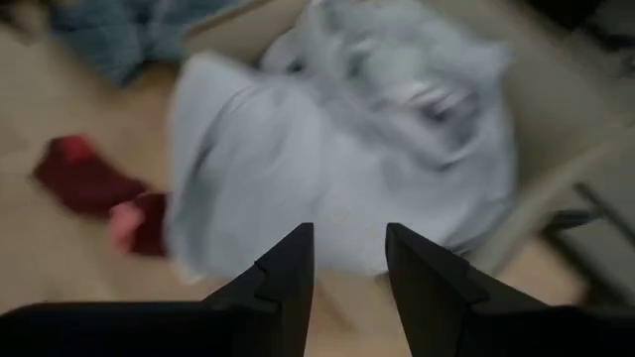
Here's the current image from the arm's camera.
<question>farther from camera: the spot at [129, 91] or the spot at [542, 66]? Tell me briefly.</question>
<answer>It would be the spot at [129, 91].</answer>
<question>farther from camera: the spot at [577, 297] or the spot at [195, 320]? Tell me briefly.</question>
<answer>It would be the spot at [577, 297].</answer>
<question>farther from camera: the spot at [411, 303] or the spot at [57, 166]? Tell me briefly.</question>
<answer>It would be the spot at [57, 166].</answer>
<question>Distance of the spot at [220, 17] from the lens? Tell me briefly.</question>
<answer>27 centimetres or so.</answer>
<question>How distant is the spot at [542, 66] from the spot at [195, 320]? Tell me briefly.</question>
<answer>About 40 centimetres, straight-line.</answer>
